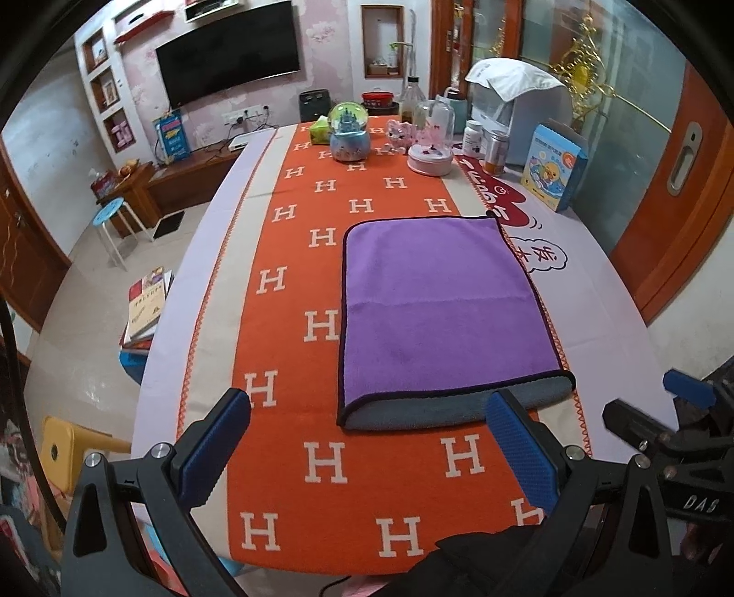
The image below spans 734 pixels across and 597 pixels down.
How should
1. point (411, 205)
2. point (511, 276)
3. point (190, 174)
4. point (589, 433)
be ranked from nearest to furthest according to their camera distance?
point (589, 433)
point (511, 276)
point (411, 205)
point (190, 174)

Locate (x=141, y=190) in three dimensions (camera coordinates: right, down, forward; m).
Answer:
(-1.853, -0.997, 1.633)

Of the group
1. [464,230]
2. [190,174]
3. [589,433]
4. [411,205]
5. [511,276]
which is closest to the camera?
[589,433]

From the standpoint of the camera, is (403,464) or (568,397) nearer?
(403,464)

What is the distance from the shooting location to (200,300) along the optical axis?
0.408 meters

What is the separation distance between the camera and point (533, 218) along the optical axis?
505 millimetres

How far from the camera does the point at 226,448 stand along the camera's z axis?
8.5 cm

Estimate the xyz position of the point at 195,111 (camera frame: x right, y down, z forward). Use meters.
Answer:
(-1.415, -1.655, 1.585)

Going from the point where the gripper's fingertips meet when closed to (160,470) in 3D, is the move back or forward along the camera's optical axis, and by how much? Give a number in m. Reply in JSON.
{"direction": "back", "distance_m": 0.076}

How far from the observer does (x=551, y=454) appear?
0.064m

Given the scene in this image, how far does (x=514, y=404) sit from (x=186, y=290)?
19.72 inches

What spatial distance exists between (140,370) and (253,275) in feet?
2.004

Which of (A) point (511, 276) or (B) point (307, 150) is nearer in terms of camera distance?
(A) point (511, 276)

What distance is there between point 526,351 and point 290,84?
2.325m

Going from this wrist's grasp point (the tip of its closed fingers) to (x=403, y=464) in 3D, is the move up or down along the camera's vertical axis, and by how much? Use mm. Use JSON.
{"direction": "down", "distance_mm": 131}

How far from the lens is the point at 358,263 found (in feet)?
1.396

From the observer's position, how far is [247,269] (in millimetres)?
440

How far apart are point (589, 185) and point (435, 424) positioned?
33.10 inches

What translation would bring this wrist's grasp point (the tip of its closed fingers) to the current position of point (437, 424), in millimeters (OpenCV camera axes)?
(79, 88, 154)

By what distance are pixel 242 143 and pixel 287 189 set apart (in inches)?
64.93

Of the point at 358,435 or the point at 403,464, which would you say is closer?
the point at 403,464

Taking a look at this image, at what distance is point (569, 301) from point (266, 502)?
520 millimetres

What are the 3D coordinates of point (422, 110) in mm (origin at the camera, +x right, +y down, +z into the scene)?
(121, -427, 483)

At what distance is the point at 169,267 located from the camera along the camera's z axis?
1573 mm

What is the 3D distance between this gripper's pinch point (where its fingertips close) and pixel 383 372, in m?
0.203

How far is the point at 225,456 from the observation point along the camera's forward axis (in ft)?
0.274

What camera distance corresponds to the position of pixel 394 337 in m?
0.354
